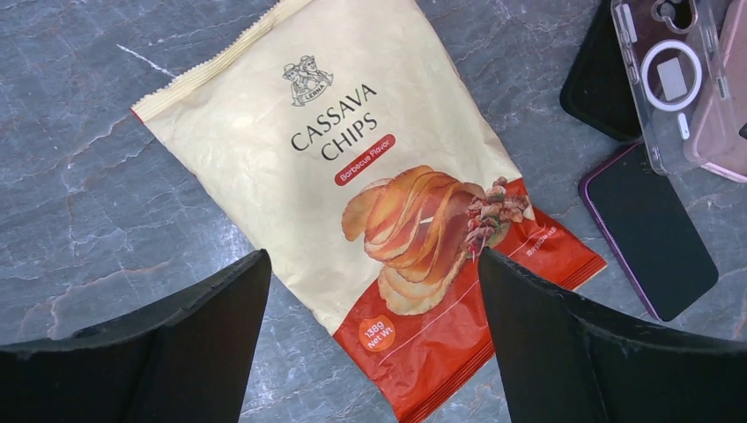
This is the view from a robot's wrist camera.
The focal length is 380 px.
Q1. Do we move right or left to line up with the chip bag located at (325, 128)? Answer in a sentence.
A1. That's left.

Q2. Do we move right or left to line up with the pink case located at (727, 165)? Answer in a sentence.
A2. That's right.

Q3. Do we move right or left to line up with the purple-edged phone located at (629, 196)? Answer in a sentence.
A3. That's right.

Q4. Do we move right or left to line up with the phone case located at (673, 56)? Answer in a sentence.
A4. That's right.

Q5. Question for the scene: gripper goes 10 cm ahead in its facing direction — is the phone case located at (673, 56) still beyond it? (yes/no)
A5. Yes

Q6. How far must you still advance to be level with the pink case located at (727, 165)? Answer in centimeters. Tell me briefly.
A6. Approx. 15.9 cm.

